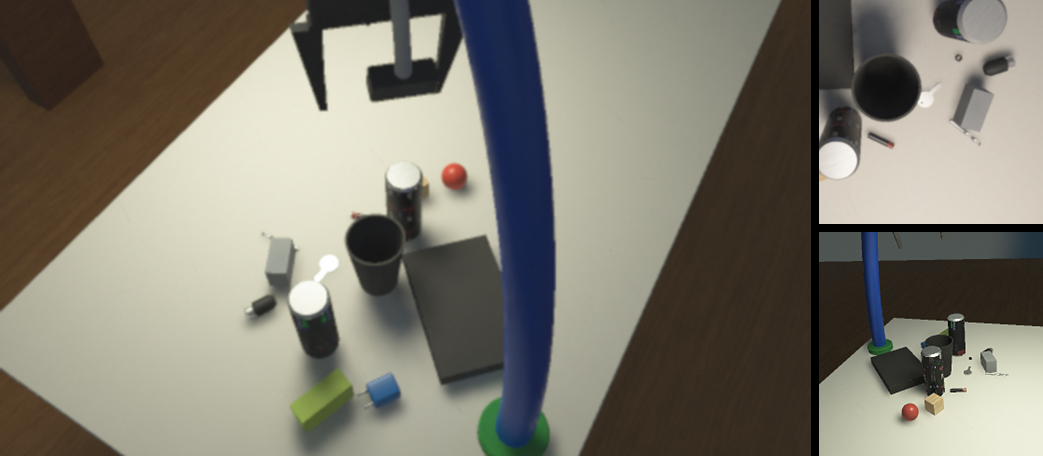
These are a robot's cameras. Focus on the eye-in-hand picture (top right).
Tell me if the cup at x=886, y=87 is beyond 300 mm from the camera. Write 1 for yes and 0 for no.

1

Tell me if the can at x=839, y=145 is beyond 800 mm from the camera. Write 1 for yes and 0 for no.

0

Tell me if the key at x=928, y=96 is beyond 700 mm from the camera. Write 1 for yes and 0 for no.

0

